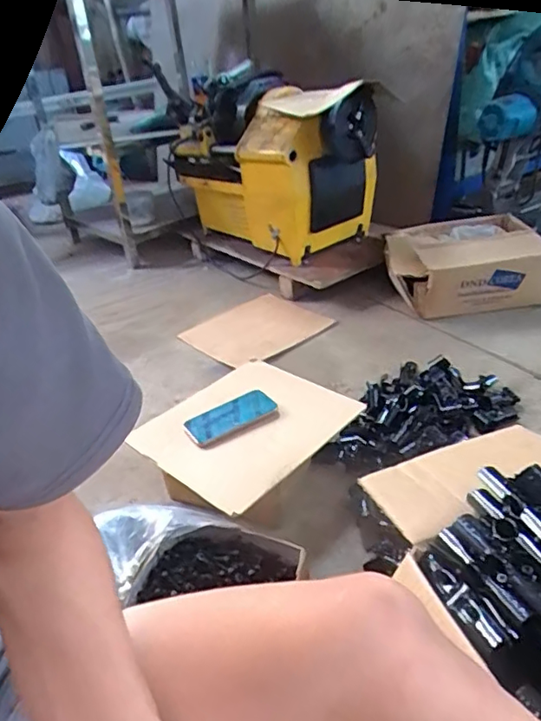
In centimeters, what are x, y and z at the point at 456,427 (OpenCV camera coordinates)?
(32.0, 11.6, 96.0)

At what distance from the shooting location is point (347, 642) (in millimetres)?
395

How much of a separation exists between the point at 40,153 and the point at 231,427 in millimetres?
1685

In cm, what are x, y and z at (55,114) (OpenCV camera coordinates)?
(-85.3, -97.8, 221.9)

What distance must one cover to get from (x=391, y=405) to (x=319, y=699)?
0.659 meters

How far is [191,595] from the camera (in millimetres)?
458

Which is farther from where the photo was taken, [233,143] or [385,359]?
[233,143]

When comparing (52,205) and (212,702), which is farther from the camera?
(52,205)

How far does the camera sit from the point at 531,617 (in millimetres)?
525

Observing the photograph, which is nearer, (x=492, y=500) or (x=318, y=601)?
(x=318, y=601)

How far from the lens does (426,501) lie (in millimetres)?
676

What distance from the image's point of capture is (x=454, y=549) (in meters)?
0.605

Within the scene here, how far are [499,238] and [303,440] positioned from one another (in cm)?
81.0

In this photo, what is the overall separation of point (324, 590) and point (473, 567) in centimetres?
23.6

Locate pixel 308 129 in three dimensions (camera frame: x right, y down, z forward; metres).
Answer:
(0.094, -0.573, 1.385)

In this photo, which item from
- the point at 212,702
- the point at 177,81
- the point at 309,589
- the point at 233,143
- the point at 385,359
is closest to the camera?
the point at 212,702

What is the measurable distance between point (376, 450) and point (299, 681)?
0.584 m

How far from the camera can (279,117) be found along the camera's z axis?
1469 mm

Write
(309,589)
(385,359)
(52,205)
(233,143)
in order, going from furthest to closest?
(52,205) → (233,143) → (385,359) → (309,589)

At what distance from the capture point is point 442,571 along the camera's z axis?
1.988 feet

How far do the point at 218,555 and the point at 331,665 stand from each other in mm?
349

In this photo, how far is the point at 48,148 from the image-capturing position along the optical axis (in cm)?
210.4

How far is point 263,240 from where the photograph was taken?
1625 millimetres
